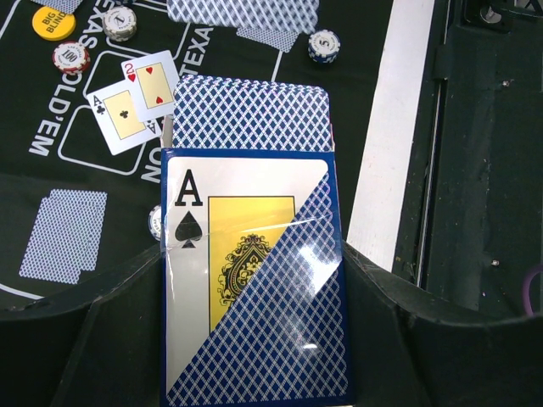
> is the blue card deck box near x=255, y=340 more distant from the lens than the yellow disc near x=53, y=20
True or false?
False
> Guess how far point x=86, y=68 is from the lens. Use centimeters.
40.6 centimeters
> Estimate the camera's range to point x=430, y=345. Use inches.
1.6 inches
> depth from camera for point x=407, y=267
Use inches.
15.1 inches
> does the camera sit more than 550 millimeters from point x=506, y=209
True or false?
False
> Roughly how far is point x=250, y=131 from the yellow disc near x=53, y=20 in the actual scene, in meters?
0.443 meters
